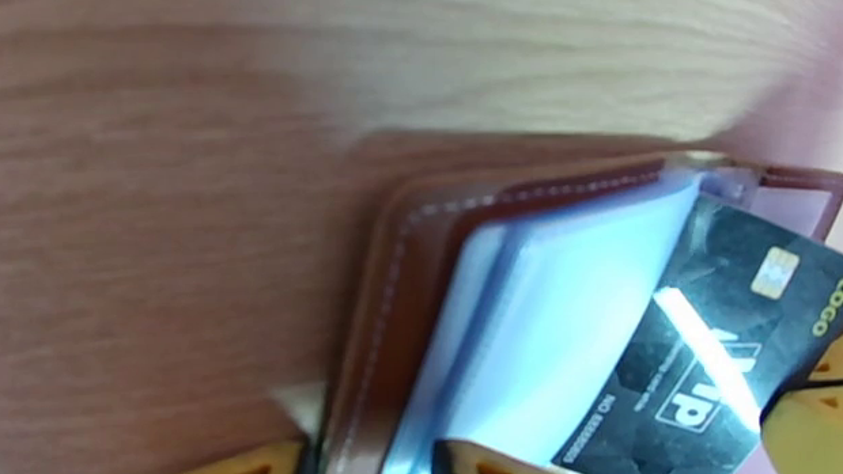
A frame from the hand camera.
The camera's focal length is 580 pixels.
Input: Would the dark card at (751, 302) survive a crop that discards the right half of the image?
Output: No
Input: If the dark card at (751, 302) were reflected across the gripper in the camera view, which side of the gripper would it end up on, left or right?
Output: Left
